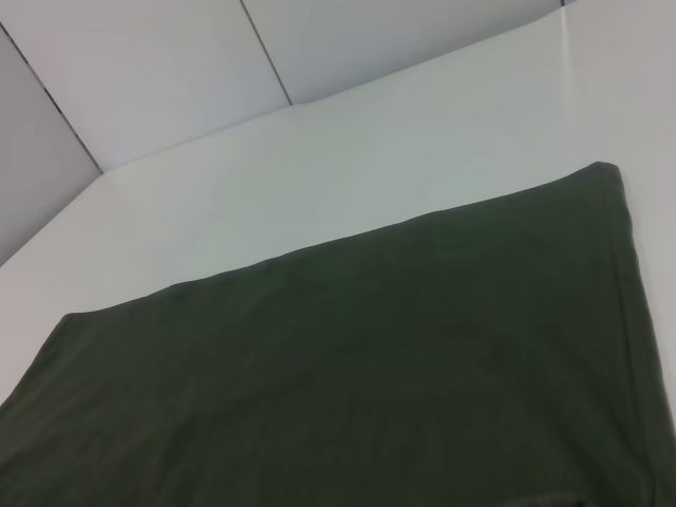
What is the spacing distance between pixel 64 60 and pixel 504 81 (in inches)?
26.93

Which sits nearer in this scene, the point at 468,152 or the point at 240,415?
the point at 240,415

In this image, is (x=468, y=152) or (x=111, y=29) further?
(x=111, y=29)

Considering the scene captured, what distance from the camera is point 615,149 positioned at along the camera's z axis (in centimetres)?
46.8

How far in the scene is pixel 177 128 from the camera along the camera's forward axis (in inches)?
40.52

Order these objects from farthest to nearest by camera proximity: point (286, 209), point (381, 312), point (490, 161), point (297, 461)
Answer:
point (286, 209) > point (490, 161) > point (381, 312) > point (297, 461)

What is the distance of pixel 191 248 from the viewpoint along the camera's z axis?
0.672m

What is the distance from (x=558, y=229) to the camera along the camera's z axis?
0.413m

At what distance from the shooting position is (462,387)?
33.3cm

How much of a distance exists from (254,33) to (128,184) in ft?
1.016

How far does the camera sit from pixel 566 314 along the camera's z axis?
346 mm

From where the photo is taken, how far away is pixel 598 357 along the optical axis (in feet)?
1.021

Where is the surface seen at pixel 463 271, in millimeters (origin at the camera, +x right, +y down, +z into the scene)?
(78, 11, 419)

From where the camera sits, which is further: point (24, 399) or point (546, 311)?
point (24, 399)

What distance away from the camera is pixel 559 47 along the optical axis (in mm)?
694

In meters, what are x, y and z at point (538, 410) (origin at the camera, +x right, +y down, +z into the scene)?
(0.090, 0.072, 0.300)

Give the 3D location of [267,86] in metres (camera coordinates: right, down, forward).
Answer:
(-0.113, -0.251, 0.951)

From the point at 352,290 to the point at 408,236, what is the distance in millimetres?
67

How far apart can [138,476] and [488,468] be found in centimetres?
21.9

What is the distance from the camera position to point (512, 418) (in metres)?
0.302

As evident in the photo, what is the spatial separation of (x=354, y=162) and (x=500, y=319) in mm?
347

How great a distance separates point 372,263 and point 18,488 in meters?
0.289

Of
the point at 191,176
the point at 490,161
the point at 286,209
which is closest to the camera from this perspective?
the point at 490,161
